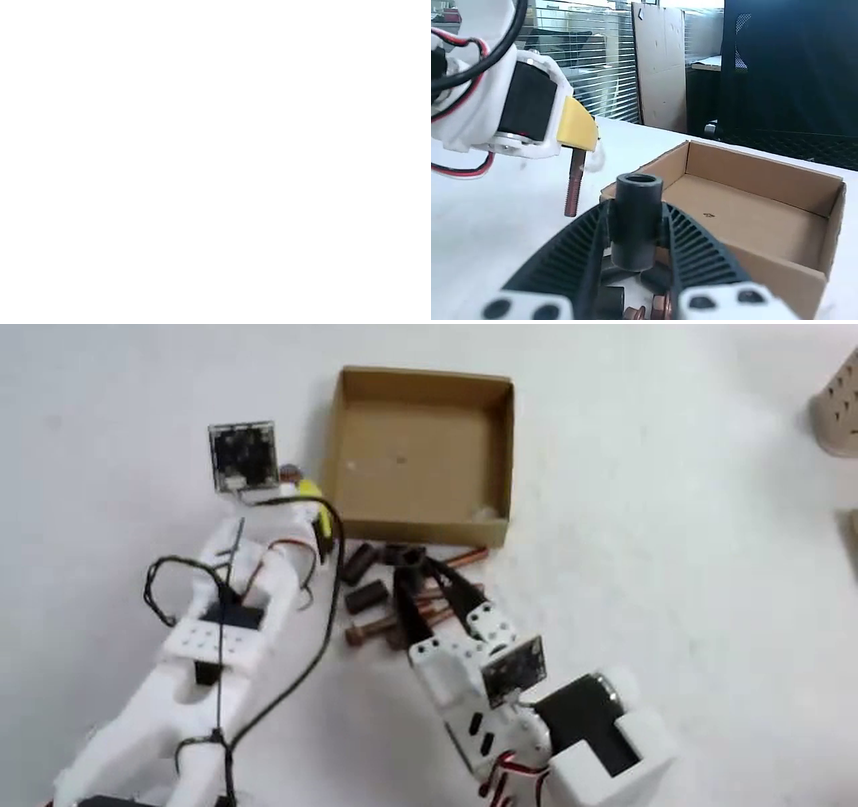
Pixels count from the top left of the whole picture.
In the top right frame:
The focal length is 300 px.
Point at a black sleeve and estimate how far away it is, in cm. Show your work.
Position in the image: (636, 223)
Edges: (633, 272), (635, 173)
Span in pixels = √((635 − 633)² + (272 − 173)²) = 99 px
True span ≈ 4.2 cm
Depth = focal length × true span ÷ span in pixels = 300 × 4.2 ÷ 99 = 12.7 cm
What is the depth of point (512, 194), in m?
0.320
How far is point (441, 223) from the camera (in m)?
0.271
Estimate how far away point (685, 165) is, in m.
0.361
